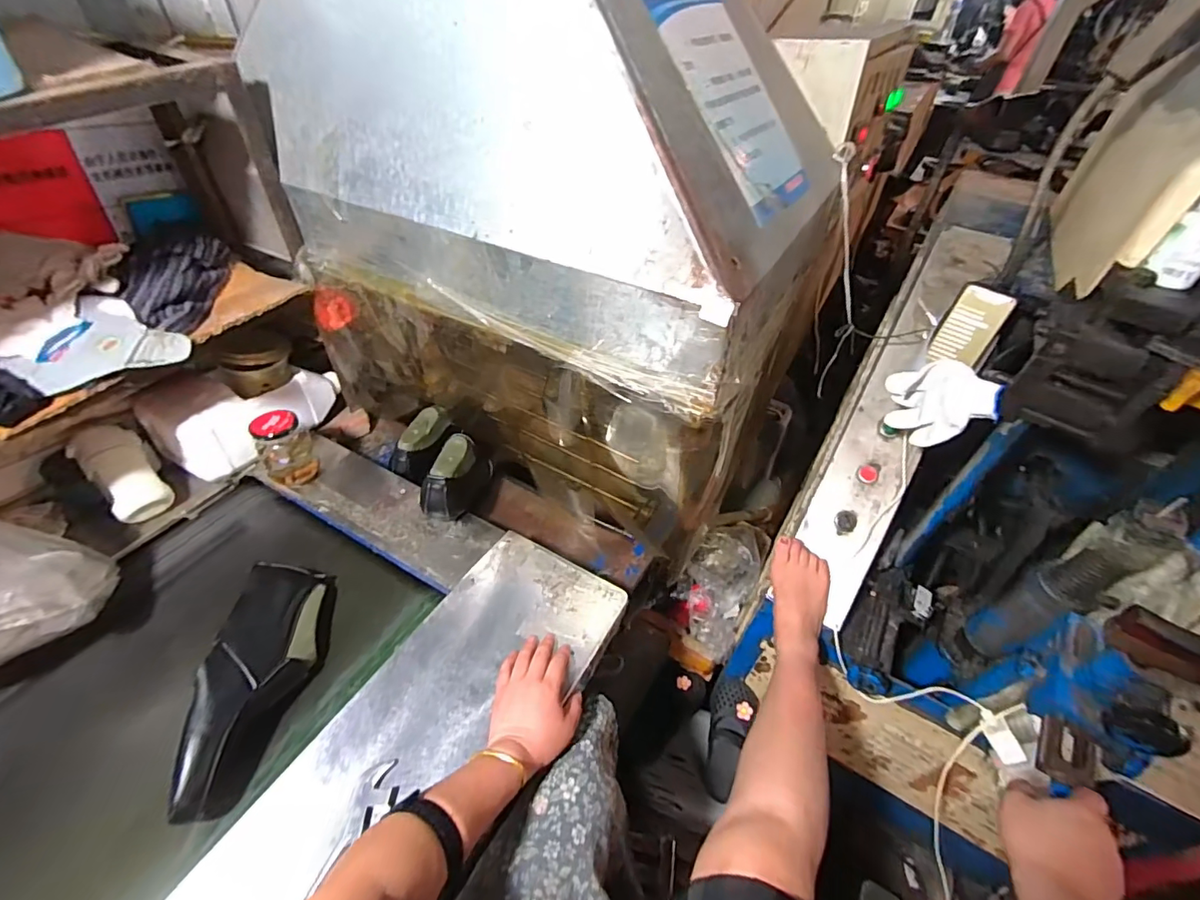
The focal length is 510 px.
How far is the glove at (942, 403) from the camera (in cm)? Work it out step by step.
Opposite edges: (882, 423), (1003, 387)
True size parallel to the image plane: about 18.0 cm
Apparent size = sqrt((1003 - 882)^2 + (423 - 387)^2) = 126 px
Distance = focal length * true size / apparent size = 510 * 18.0 / 126 = 72.9 cm
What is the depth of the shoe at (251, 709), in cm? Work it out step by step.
Opposite edges: (310, 568), (170, 824)
True size parallel to the image plane: about 35.5 cm
Apparent size = sqrt((310 - 170)^2 + (824 - 568)^2) = 292 px
Distance = focal length * true size / apparent size = 510 * 35.5 / 292 = 62.0 cm
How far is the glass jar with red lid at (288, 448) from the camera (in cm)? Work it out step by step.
Opposite edges: (271, 410), (298, 486)
True size parallel to the image plane: about 13.7 cm
Apparent size = sqrt((298 - 271)^2 + (486 - 410)^2) = 81 px
Distance = focal length * true size / apparent size = 510 * 13.7 / 81 = 86.3 cm
